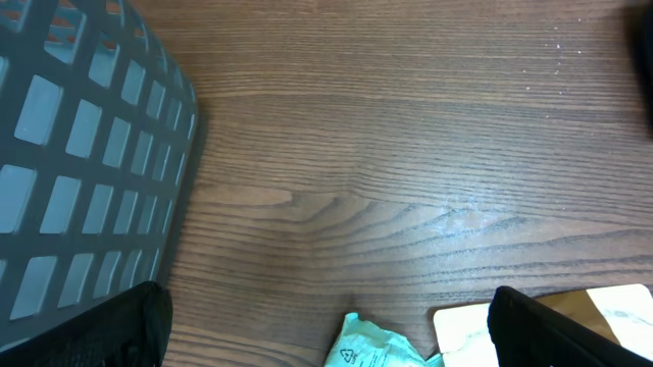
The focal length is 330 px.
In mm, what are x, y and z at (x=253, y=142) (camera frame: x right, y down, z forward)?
(-65, -37, 295)

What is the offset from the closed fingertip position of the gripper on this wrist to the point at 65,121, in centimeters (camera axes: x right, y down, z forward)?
(-11.2, -6.1, 4.7)

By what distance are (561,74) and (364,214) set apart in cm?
20.0

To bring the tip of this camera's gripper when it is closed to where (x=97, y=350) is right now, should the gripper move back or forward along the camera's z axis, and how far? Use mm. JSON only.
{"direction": "back", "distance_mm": 27}

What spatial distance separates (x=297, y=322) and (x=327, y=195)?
0.10 meters

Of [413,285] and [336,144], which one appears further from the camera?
[336,144]

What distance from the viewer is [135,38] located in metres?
0.18

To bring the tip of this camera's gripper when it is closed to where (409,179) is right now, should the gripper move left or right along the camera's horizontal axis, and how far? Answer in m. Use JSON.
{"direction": "right", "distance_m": 0.069}

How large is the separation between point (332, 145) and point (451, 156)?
99 millimetres

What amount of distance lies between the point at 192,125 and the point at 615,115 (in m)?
0.33

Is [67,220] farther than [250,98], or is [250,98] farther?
[250,98]

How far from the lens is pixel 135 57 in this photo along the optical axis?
7.03 inches

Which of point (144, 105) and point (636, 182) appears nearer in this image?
point (144, 105)

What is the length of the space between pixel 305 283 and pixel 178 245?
0.12 m

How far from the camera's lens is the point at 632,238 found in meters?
0.24

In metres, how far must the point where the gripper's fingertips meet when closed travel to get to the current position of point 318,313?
0.18

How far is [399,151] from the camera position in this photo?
277mm

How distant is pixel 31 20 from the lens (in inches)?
4.84

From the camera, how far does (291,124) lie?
0.29 meters

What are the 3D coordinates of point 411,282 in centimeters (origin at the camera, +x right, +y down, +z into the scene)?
(6.6, 7.7, 25.8)

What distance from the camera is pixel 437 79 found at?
28.4 centimetres

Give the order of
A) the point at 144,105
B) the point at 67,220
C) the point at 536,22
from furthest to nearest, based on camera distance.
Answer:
the point at 536,22 > the point at 144,105 > the point at 67,220

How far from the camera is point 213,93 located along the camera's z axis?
0.31m

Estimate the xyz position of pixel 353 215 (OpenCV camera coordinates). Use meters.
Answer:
(0.022, 0.026, 0.273)

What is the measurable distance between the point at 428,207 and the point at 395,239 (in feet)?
0.12

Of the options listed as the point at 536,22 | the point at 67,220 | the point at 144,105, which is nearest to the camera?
the point at 67,220

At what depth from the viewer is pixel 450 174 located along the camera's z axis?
269 millimetres
